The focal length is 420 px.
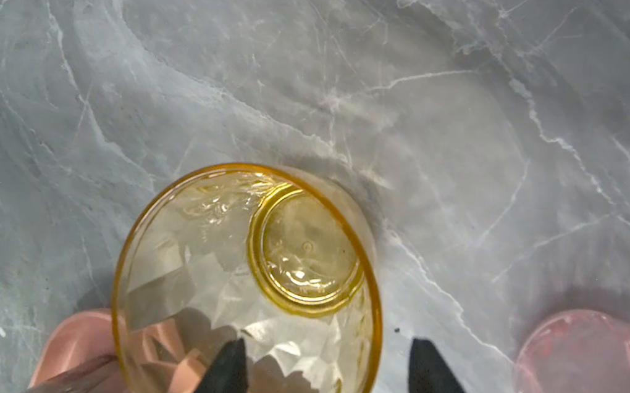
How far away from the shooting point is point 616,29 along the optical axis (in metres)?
0.175

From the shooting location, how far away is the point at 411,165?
7.94 inches

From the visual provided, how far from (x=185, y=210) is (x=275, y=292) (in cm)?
9.6

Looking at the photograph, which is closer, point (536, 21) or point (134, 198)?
point (536, 21)

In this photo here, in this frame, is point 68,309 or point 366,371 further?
point 68,309

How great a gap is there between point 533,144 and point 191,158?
0.562 ft

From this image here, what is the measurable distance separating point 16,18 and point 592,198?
32.7 centimetres

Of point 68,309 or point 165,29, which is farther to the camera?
point 68,309

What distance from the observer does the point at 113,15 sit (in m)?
0.228

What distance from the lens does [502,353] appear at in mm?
203

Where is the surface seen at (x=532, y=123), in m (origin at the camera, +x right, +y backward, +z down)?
(0.100, -0.188, -0.032)

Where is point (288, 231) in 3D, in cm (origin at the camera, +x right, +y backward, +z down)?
(-1.3, -21.8, 1.5)

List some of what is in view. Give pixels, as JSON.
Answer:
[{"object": "yellow glass", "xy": [249, 280]}, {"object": "pink glass", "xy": [603, 383]}]

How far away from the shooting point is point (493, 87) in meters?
0.190

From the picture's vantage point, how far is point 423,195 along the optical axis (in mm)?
202

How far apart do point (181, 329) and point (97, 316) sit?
4.36 inches

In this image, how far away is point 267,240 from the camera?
22.1 centimetres

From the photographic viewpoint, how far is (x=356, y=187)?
0.209 meters
